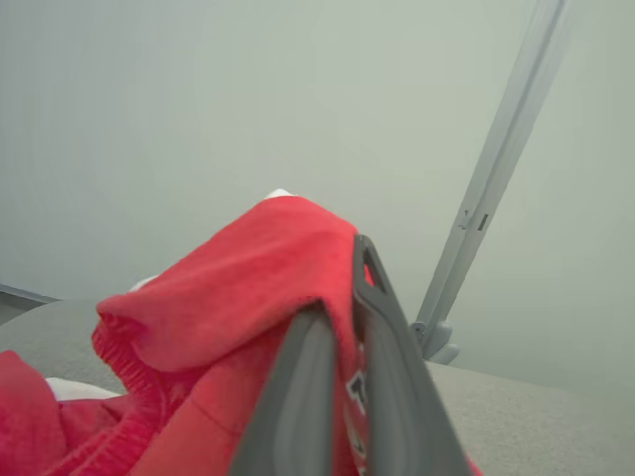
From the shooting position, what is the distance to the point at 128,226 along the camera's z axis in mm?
583

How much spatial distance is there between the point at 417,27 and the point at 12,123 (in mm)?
631

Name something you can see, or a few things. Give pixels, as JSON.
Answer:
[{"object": "garment", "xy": [232, 291]}]

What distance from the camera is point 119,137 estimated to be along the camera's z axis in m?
0.517

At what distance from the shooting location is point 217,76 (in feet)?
1.582

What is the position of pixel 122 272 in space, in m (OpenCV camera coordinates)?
(-0.364, 0.063, 0.621)

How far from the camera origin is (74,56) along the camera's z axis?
46.3 cm

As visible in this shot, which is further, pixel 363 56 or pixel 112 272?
pixel 112 272

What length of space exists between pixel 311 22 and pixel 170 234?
16.39 inches

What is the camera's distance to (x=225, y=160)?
0.535 metres

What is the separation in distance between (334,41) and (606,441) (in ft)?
1.941

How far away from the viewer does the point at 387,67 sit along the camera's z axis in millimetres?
468

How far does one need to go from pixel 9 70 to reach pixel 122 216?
0.261 meters

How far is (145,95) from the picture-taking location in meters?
0.491

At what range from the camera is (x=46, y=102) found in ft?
1.606

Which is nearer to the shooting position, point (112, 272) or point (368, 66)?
point (368, 66)

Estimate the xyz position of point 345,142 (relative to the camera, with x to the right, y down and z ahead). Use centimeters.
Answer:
(4.5, -15.3, 51.1)
